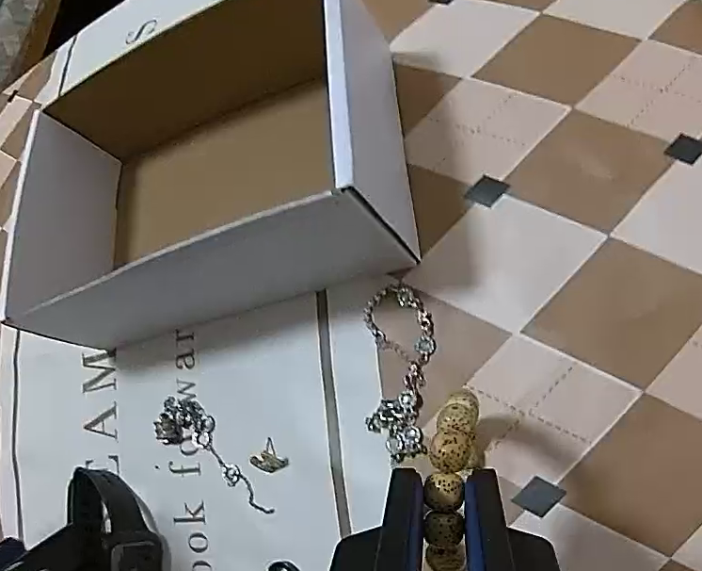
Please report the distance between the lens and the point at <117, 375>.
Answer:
28.7 centimetres
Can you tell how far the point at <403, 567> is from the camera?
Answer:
8.2 centimetres
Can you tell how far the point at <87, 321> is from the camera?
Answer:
24.8 centimetres
